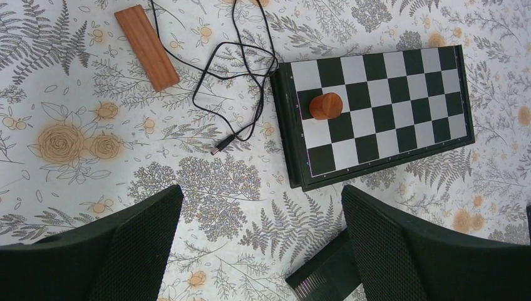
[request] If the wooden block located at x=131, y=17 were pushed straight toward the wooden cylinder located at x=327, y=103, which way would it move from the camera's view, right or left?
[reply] right
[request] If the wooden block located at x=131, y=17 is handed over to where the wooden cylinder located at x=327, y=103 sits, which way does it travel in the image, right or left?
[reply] right
